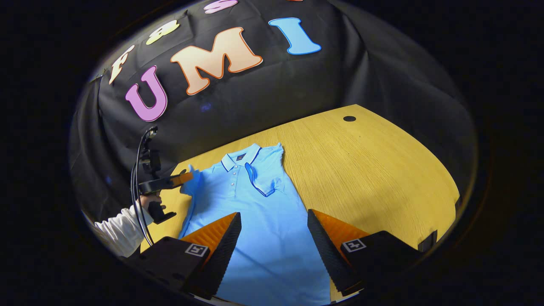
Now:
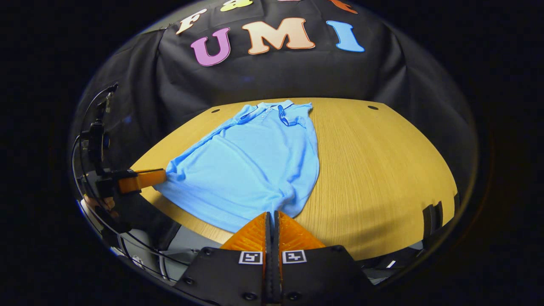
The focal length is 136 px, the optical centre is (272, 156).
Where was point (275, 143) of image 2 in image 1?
[264, 232]
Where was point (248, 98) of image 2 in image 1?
[211, 146]
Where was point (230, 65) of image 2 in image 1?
[174, 115]
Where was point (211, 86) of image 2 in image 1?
[165, 142]
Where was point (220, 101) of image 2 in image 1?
[184, 156]
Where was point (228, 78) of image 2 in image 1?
[179, 129]
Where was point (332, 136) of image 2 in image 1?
[324, 201]
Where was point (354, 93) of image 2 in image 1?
[323, 104]
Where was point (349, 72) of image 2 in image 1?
[310, 81]
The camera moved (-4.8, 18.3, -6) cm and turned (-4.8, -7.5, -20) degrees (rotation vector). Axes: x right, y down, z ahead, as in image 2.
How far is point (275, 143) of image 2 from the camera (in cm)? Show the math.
Same point in image 1: (264, 232)
Lens distortion: too large to triangulate
Depth ≈ 32.2 cm
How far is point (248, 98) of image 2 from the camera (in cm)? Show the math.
Same point in image 1: (211, 146)
Lens distortion: too large to triangulate
Depth ≈ 73.9 cm
